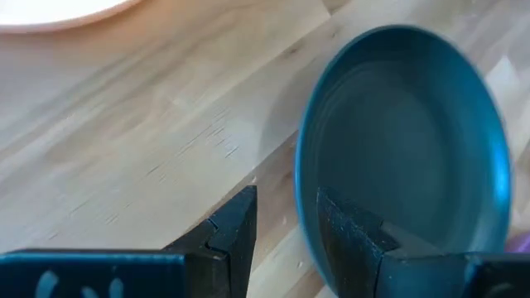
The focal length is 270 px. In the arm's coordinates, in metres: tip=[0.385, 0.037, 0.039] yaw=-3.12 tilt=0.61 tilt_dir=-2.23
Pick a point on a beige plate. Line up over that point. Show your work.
Beige plate: at (28, 16)
Where the gripper would land: (250, 193)
Error right in the picture ≈ -0.100 m
Error up in the picture ≈ 0.071 m
Picture right, in the arm's axes = (cos(yaw), sin(yaw)) = (cos(-3.12), sin(-3.12)) = (-1.000, -0.022)
Picture up, in the arm's axes = (-sin(yaw), cos(yaw)) = (0.022, -1.000)
Move = error right * picture right + error up * picture up = -0.100 * (-1.000, -0.022) + 0.071 * (0.022, -1.000) = (0.102, -0.069) m
New position = tip + move = (0.385, 0.037) + (0.102, -0.069) = (0.487, -0.032) m
Distance to move = sqrt(0.102^2 + (-0.069)^2) = 0.123 m
Lined up before moving (within 0.02 m)? 0.123 >= 0.02, so no
